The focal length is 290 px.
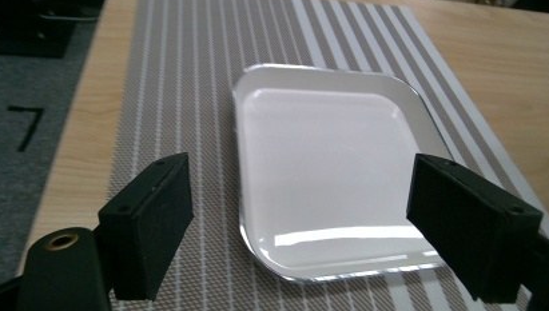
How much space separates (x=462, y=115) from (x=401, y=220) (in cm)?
13.7

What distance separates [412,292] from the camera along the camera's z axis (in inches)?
6.48

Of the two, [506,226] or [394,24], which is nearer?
[506,226]

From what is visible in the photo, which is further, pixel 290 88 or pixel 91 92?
pixel 290 88

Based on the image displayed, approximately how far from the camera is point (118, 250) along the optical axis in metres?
0.07

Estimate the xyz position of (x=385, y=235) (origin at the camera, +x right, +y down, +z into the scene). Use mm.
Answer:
(69, 50, 180)

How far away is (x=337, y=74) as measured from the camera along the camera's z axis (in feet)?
0.76

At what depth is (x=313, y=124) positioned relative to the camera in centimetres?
21.6

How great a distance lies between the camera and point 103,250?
0.07 meters

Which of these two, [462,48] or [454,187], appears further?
[462,48]

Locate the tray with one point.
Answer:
[326, 168]

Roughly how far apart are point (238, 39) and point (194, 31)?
0.04 meters

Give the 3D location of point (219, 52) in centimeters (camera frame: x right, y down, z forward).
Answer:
(-4.5, -8.5, 24.0)

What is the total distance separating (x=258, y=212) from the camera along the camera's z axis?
0.17 metres

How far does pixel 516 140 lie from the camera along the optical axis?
25.4 centimetres

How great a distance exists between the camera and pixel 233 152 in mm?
191

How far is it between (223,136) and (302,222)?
7.7 cm
